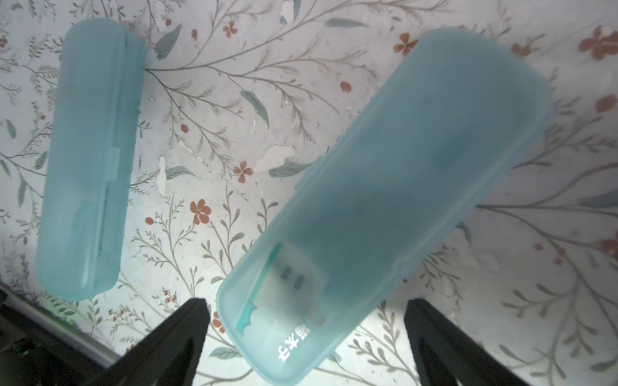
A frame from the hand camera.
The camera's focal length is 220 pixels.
How far in front of the end effector tip, along its axis, is the translucent blue pencil case seen at (104, 54)? Use a full sentence. Only counting the approach direction, the translucent blue pencil case seen at (104, 54) is forward of the fingertip plane by 14.6 cm.
My fingers vs the translucent blue pencil case seen at (104, 54): how far apart, left to right? Use a full sentence. For the fingers to line up with the translucent blue pencil case seen at (104, 54), the hand should shift 17.2 cm to the left.
Which way in the onboard image, up or down, gets the tool pointing at the translucent blue pencil case seen at (104, 54)? Use a full sentence. In the camera picture, the vertical way to aim at the translucent blue pencil case seen at (104, 54) is up.
